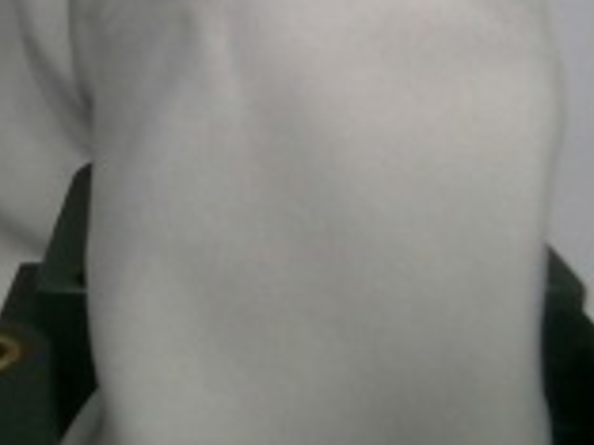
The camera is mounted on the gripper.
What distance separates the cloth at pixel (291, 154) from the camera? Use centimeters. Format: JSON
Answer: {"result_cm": 7.6}
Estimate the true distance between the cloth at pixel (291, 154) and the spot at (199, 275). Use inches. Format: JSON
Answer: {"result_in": 0.5}
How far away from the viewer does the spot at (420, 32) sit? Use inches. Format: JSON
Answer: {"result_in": 3.1}
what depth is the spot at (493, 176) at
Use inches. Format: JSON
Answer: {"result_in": 3.1}
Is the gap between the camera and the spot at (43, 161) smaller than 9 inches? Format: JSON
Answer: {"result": true}
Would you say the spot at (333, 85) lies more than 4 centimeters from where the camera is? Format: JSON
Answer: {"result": true}
